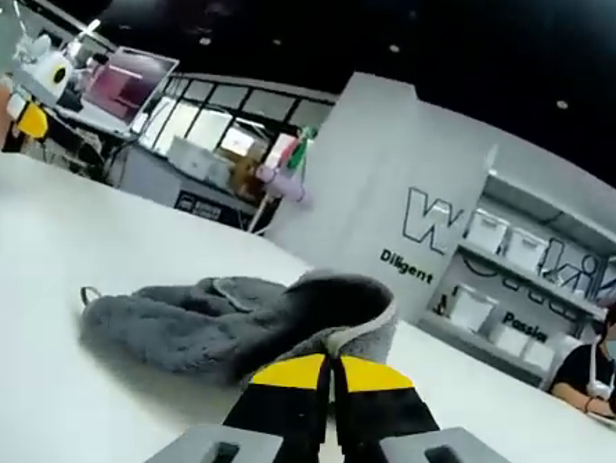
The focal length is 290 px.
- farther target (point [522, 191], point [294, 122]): Point [294, 122]
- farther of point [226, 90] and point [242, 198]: Point [226, 90]
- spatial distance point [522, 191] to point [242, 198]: 8.0 feet
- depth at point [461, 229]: 5.8 feet
